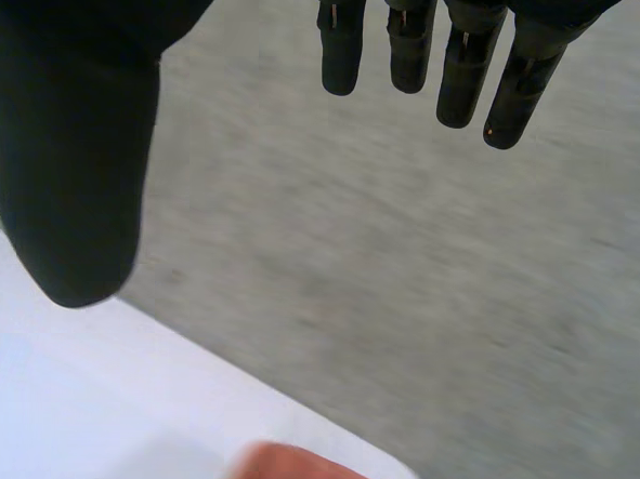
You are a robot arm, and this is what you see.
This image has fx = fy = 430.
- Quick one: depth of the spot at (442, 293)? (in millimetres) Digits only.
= 557
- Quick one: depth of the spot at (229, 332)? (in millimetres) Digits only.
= 613
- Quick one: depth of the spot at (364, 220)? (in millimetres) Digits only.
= 564
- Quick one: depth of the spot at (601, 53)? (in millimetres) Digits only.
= 498
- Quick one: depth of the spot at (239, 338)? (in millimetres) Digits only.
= 611
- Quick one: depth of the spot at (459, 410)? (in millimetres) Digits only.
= 569
